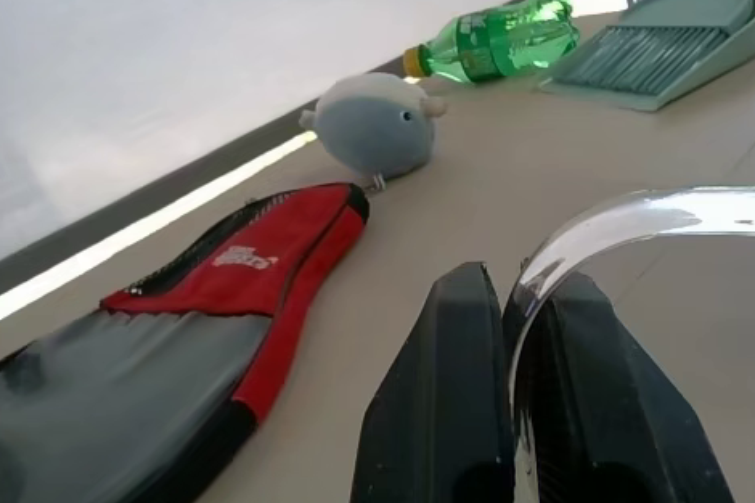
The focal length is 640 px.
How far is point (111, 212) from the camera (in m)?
0.633
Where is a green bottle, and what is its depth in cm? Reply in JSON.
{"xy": [519, 37], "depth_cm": 55.7}
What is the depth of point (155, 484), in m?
0.214
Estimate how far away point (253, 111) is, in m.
0.712
